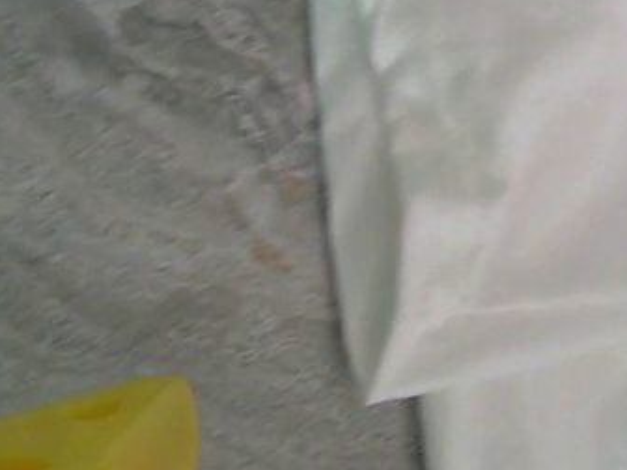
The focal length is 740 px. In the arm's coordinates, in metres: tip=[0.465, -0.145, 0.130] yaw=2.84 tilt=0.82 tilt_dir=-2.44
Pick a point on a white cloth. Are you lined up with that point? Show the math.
White cloth: pixel (611, 68)
Going straight down, the gripper lands at: (218, 360)
Gap right in the image ~ 0.107 m
Gap up in the image ~ 0.086 m
Image right, in the arm's axes = (cos(yaw), sin(yaw)) = (cos(2.84), sin(2.84)) = (-0.955, 0.297)
Image up, in the arm's axes = (-sin(yaw), cos(yaw)) = (-0.297, -0.955)
Move = gap right * image right + gap up * image up = 0.107 * (-0.955, 0.297) + 0.086 * (-0.297, -0.955) = (-0.128, -0.050) m
Target = tip + move = (0.465, -0.145) + (-0.128, -0.050) = (0.337, -0.195) m
Length of the move = sqrt((-0.128)**2 + (-0.050)**2) = 0.137 m
Lined up (within 0.02 m)? 0.137 >= 0.02, so no
